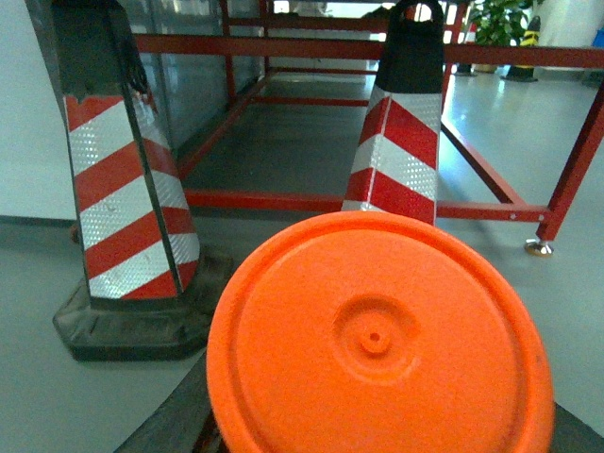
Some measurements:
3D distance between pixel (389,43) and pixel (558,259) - 34.6 in
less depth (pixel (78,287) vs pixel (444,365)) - pixel (444,365)
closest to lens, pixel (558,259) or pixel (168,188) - pixel (168,188)
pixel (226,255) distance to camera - 39.7 in
